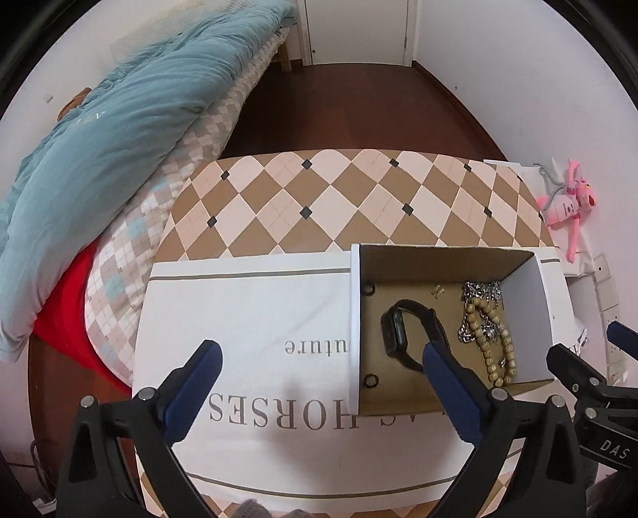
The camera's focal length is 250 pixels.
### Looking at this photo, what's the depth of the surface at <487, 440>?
about 44 mm

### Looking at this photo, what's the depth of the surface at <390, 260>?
about 193 mm

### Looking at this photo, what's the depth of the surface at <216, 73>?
about 350 mm

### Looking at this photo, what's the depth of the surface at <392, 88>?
about 1256 mm

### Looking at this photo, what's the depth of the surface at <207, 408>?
about 195 mm

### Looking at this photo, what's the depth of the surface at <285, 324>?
about 228 mm

